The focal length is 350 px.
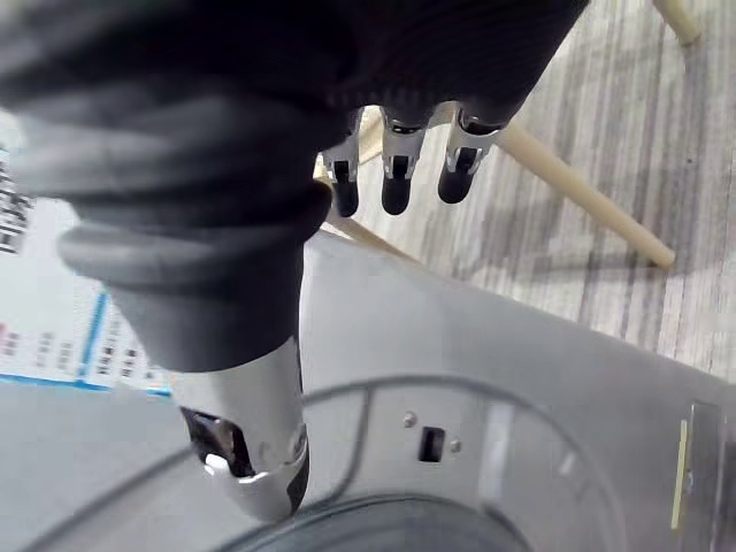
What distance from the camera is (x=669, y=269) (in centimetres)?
45.8

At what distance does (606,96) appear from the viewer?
59.1 centimetres

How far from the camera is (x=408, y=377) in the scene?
17.7cm

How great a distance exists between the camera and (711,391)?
0.37 meters

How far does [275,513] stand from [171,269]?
0.230ft

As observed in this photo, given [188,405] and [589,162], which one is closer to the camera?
[188,405]

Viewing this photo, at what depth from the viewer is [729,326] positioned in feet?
1.29

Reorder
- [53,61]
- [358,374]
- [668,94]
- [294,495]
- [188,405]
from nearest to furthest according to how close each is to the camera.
[53,61] → [188,405] → [294,495] → [358,374] → [668,94]

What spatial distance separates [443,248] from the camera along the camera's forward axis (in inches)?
33.56

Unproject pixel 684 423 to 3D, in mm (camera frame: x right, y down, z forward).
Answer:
(317, 132, 332)

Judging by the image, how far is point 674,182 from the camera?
478mm

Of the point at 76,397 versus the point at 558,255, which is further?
the point at 558,255

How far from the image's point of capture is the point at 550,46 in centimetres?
6.6

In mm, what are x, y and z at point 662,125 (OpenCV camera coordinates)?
(449, -241, 505)

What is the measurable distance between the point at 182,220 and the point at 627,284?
2.002 feet

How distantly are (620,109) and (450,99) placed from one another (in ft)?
2.26

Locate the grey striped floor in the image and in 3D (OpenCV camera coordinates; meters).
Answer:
(690, 138), at (0.461, -0.209, 0.473)

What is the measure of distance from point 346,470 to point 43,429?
115 millimetres
